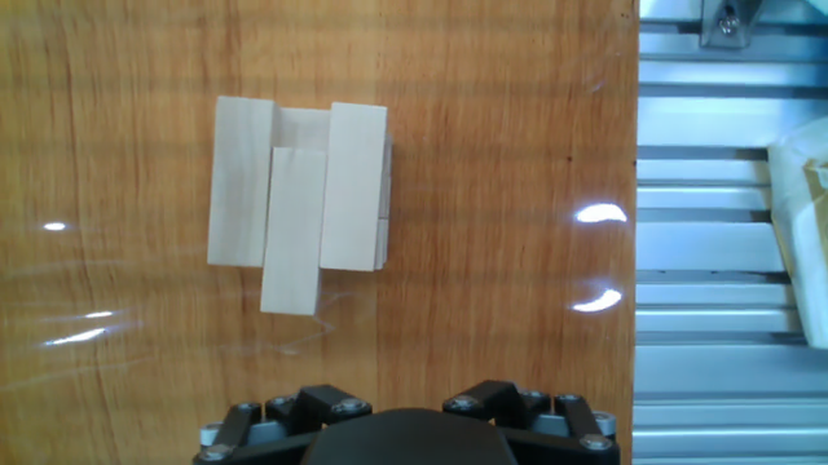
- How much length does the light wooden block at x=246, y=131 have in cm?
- 7.3 centimetres
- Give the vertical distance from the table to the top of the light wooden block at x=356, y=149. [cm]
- 10.2 centimetres
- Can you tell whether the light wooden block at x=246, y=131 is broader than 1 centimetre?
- yes
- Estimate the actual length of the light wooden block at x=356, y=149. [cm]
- 7.3 centimetres
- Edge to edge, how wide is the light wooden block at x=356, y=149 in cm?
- 2.5 centimetres
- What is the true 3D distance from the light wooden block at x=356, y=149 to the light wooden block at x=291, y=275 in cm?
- 6.4 centimetres
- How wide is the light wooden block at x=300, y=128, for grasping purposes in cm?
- 2.2 centimetres
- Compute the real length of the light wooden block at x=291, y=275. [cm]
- 7.3 centimetres
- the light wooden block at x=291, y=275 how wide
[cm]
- 2.4 centimetres
